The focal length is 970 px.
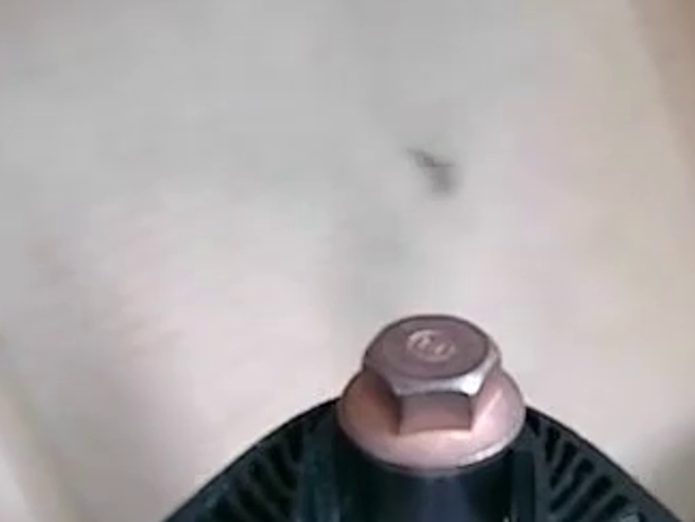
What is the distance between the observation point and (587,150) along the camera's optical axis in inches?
8.73

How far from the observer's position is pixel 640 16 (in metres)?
0.227

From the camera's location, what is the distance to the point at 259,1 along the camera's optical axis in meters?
0.194

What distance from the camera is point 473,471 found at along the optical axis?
4.42 inches

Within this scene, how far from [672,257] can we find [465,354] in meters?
0.136

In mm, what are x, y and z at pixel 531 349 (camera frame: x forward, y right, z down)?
(218, 42, 20)

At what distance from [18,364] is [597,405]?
0.411ft

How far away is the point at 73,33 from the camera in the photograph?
0.599ft

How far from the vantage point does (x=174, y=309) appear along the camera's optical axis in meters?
0.188

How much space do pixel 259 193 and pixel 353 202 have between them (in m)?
0.020

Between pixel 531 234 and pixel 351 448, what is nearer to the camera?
pixel 351 448

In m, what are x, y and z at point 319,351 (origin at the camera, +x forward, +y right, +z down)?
(0.200, -0.006, 0.019)

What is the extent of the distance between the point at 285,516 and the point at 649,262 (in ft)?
0.498

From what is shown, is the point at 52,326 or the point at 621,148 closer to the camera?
the point at 52,326

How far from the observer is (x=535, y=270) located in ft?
0.717

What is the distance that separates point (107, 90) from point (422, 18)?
6.6 centimetres

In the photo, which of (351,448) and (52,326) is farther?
(52,326)

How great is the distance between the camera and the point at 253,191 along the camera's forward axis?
0.638 feet

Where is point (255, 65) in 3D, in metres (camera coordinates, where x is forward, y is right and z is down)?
(0.193, -0.018, -0.038)

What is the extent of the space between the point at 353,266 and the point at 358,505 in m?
0.087

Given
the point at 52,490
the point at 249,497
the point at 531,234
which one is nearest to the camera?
the point at 249,497

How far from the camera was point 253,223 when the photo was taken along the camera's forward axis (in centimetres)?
19.5

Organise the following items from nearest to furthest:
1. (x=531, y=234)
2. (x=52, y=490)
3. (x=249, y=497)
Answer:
(x=249, y=497) → (x=52, y=490) → (x=531, y=234)
